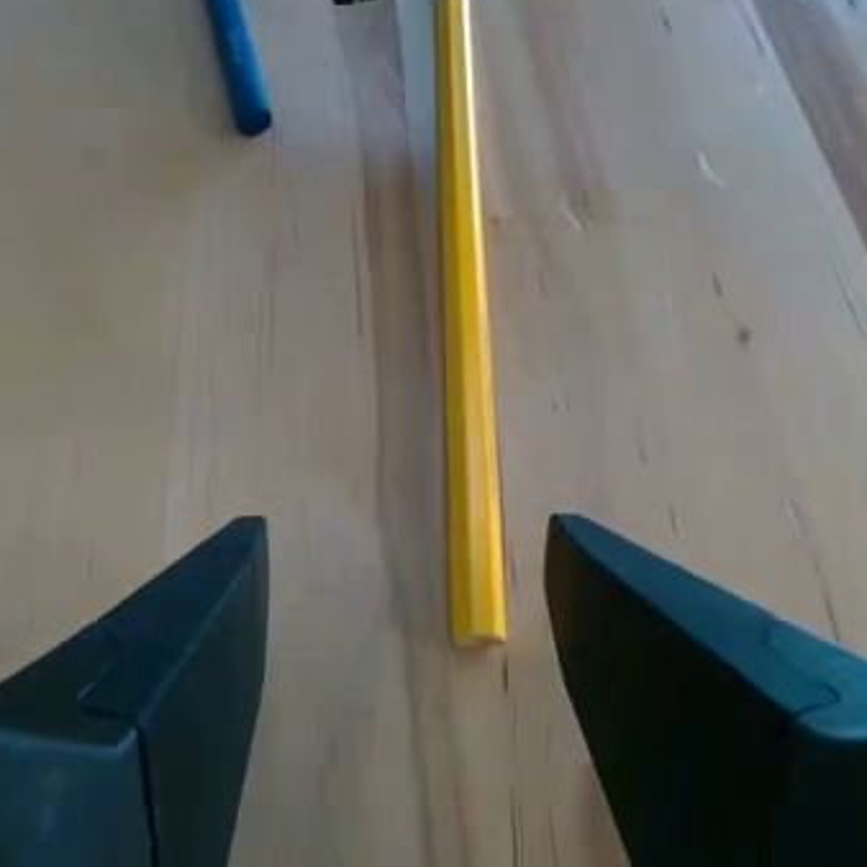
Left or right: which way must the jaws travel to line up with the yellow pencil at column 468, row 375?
I'm going with right.
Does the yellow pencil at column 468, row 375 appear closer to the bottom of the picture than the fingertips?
No.
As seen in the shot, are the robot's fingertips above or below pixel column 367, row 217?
The robot's fingertips appear below pixel column 367, row 217 in the shot.
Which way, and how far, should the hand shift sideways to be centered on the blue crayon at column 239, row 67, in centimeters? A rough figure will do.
It comes to 3 centimeters to the left.
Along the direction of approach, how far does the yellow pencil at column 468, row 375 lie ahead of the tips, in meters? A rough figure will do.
0.04 meters forward.
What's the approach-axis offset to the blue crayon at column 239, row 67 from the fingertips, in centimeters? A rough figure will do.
9 centimeters more.
